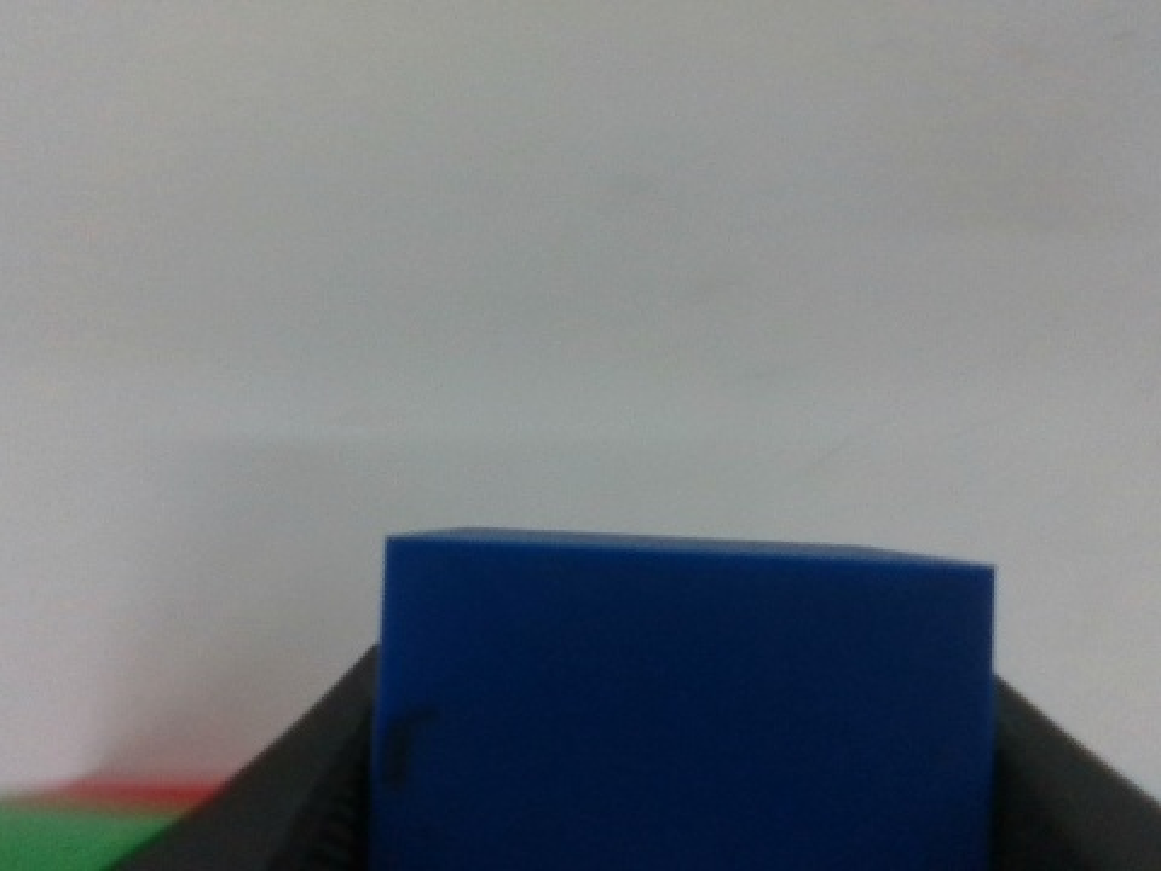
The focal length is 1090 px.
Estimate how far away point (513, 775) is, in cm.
9.4
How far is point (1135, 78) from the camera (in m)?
0.336
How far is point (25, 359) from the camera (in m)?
0.322
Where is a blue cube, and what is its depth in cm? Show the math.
Position in the image: (678, 702)
Edge pixels: (378, 700), (990, 700)
Size in pixels = 990 − 378 = 612 px
Physical size ≈ 5.5 cm
Depth = focal length × physical size / size in pixels = 1090 × 5.5 / 612 = 9.8 cm
